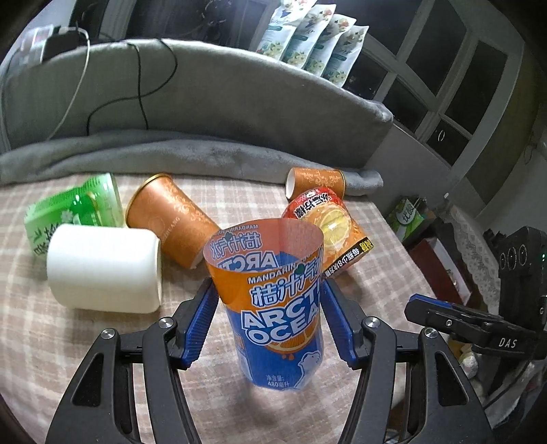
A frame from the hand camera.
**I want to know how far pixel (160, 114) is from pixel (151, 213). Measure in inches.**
7.5 inches.

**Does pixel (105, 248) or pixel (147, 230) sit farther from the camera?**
Pixel (147, 230).

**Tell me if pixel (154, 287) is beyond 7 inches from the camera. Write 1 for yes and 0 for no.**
0

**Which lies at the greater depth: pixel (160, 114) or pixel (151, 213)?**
Pixel (160, 114).

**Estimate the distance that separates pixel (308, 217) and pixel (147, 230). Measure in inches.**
6.3 inches.

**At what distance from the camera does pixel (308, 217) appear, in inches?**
8.8 inches.

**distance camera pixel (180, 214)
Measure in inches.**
6.9 inches.

